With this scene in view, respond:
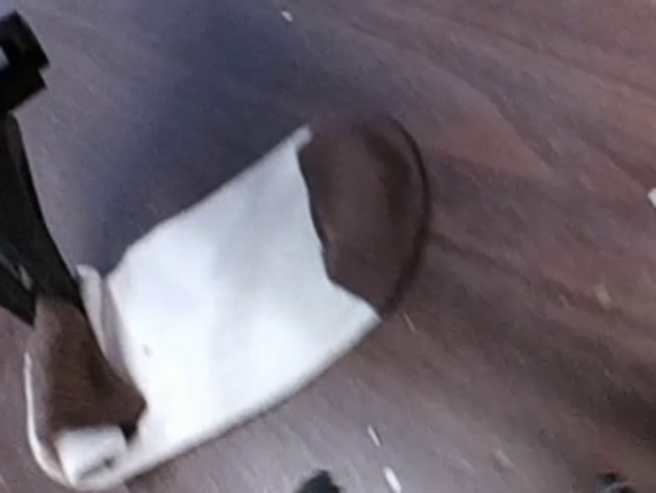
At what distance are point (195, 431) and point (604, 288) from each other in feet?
0.409

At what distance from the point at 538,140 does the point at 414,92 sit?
0.147 feet

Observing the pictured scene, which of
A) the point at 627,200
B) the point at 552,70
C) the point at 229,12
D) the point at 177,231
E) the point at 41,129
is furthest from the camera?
the point at 41,129

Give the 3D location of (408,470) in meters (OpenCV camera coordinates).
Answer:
(0.017, 0.053, 0.148)

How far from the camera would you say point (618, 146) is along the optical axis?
0.143 metres

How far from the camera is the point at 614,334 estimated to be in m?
0.130

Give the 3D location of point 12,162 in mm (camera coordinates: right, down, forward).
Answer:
(-104, -24, 199)

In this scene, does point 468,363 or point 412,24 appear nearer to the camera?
point 468,363

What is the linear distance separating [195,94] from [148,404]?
0.395 feet

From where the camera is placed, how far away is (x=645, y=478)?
0.380 feet

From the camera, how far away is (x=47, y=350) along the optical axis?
0.208 m

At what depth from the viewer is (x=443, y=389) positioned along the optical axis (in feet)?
0.492

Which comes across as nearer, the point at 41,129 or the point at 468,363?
the point at 468,363

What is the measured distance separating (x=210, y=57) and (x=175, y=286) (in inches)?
3.84

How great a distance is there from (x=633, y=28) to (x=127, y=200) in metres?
0.195

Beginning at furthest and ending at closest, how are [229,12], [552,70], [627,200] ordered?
[229,12]
[552,70]
[627,200]

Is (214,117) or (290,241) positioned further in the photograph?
(214,117)

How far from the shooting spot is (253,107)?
0.229 meters

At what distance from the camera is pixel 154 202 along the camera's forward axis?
0.800 feet

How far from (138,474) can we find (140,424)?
0.017 metres

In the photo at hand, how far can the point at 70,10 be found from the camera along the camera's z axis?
1.257 feet

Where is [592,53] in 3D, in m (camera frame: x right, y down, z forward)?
(0.068, -0.049, 0.155)

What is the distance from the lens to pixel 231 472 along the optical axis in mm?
179
